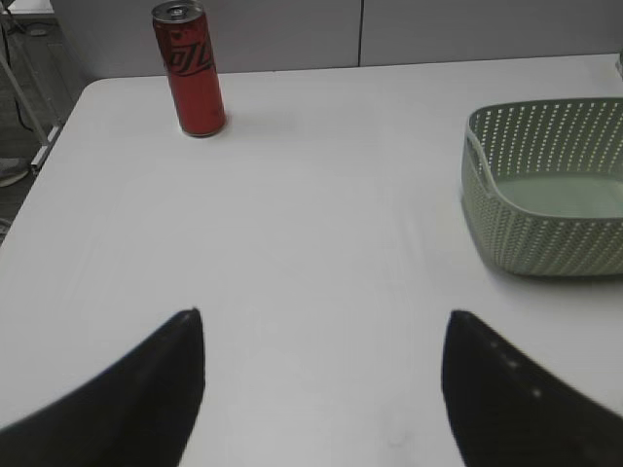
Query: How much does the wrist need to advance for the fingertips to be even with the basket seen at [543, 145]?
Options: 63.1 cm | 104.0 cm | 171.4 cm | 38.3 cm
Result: 38.3 cm
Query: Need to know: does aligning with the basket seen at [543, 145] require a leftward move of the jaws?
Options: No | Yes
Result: No
